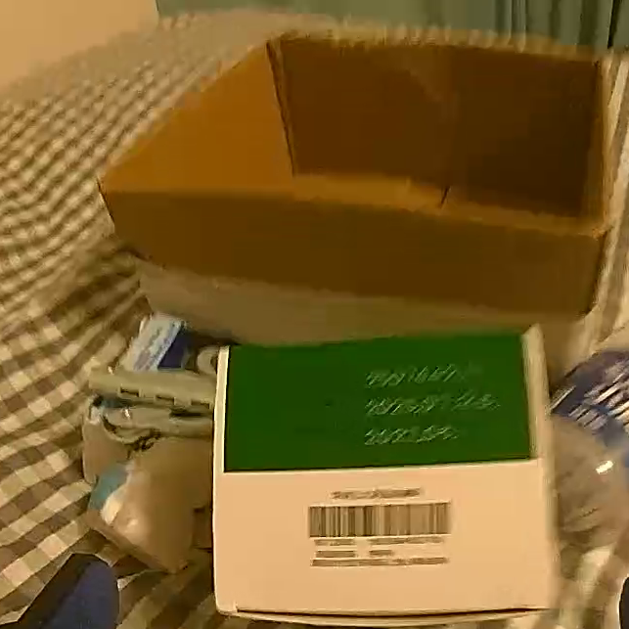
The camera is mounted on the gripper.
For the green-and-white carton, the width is 8.8 centimetres.
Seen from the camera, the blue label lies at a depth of 20.4 centimetres.
